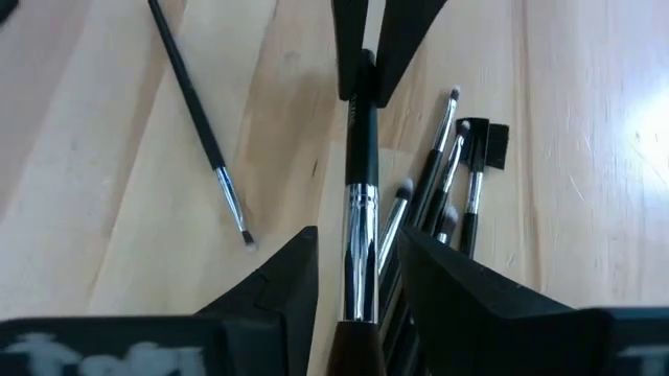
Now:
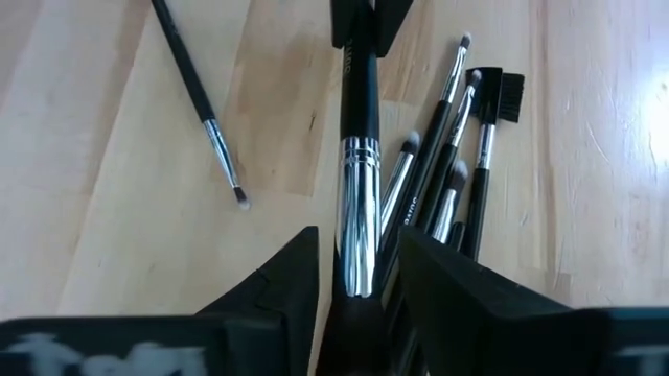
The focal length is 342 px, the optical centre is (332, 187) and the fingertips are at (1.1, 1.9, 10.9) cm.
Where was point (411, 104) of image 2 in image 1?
[405, 152]
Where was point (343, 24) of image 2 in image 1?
[349, 78]
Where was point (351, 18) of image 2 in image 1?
[356, 72]
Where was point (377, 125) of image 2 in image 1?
[377, 171]
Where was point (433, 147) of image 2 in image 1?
[425, 193]
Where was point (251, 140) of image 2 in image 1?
[258, 187]
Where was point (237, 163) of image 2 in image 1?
[245, 208]
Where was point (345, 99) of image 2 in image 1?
[349, 147]
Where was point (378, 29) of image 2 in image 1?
[380, 82]
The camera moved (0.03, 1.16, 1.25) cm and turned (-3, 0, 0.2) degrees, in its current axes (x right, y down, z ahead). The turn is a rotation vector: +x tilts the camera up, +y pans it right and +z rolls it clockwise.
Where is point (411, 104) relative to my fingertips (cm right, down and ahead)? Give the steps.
Same point in image 1: (405, 152)
Lens distortion: small
With the camera's turn undone = (405, 152) rotated by (3, 0, -0.2) degrees = (405, 134)
Shift in y = 134 - 104 = 30 px
Pixels from centre = 134 - 187 = -53 px
Depth = (focal length * move down - pixels from centre * move ahead) / shift = (342 * 1.16 - (-53) * 1.25) / 30 = (396.72 - (-66.25)) / 30 = 462.97 / 30 = 15.4 cm
Right of the camera = (x - centre x) * depth / focal length = (411 - 332) * 15.4 / 342 = 3.6 cm
Down from the camera = (y - centre y) * depth / focal length = (104 - 187) * 15.4 / 342 = -3.7 cm
From the fingertips = (right, down, depth) - fingertips = (3.6, -3.7, 15.4) - (1.1, 1.9, 10.9) = (2.5, -5.6, 4.5) cm
Would the fingertips close on that exact spot? no
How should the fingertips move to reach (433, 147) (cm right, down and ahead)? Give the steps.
Same point in image 1: (425, 193)
Lens distortion: small
With the camera's turn undone = (425, 193) rotated by (3, 0, -0.2) degrees = (425, 175)
Shift in y = 175 - 147 = 28 px
Pixels from centre = 175 - 187 = -12 px
Depth = (focal length * move down - pixels from centre * move ahead) / shift = (342 * 1.16 - (-12) * 1.25) / 28 = (396.72 - (-15)) / 28 = 411.72 / 28 = 14.7 cm
Right of the camera = (x - centre x) * depth / focal length = (433 - 332) * 14.7 / 342 = 4.3 cm
Down from the camera = (y - centre y) * depth / focal length = (147 - 187) * 14.7 / 342 = -1.7 cm
From the fingertips = (right, down, depth) - fingertips = (4.3, -1.7, 14.7) - (1.1, 1.9, 10.9) = (3.2, -3.6, 3.8) cm
Would the fingertips close on that exact spot? no
